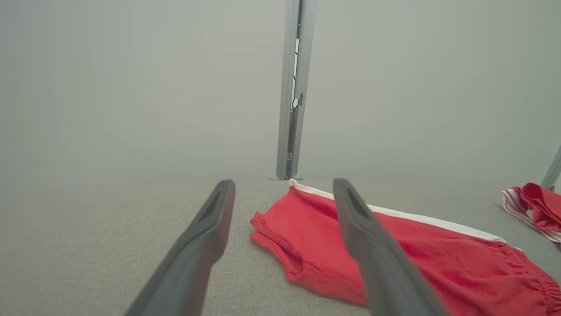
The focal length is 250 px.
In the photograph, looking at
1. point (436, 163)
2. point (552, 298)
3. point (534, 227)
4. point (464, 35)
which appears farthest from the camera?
point (436, 163)

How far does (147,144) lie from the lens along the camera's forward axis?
0.720 m

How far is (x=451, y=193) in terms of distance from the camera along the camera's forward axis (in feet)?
1.566

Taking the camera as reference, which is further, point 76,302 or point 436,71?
point 436,71

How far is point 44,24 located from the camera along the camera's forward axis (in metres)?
0.584

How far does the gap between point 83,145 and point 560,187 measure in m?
1.630

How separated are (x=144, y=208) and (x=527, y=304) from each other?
45.5cm

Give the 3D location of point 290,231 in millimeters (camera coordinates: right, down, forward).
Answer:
(12, 91, 297)

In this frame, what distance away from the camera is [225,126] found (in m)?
0.724

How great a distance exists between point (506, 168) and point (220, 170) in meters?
1.040

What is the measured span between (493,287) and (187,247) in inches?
10.36

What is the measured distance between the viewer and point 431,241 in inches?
10.11

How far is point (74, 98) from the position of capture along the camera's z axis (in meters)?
0.653

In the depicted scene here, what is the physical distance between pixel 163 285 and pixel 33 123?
2.922 feet

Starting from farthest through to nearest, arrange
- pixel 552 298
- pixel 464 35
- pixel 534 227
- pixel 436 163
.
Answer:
pixel 436 163, pixel 464 35, pixel 534 227, pixel 552 298

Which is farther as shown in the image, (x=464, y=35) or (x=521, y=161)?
(x=521, y=161)

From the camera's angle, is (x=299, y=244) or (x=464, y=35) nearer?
(x=299, y=244)

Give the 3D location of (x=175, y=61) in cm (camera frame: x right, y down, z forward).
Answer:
(-26.8, -24.8, 64.7)

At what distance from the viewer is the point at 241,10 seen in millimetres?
621

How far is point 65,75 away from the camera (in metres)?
0.631

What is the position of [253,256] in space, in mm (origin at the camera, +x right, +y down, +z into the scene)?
(-31, 114, 280)

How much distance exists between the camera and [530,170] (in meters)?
0.887

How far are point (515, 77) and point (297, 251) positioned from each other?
0.953 m
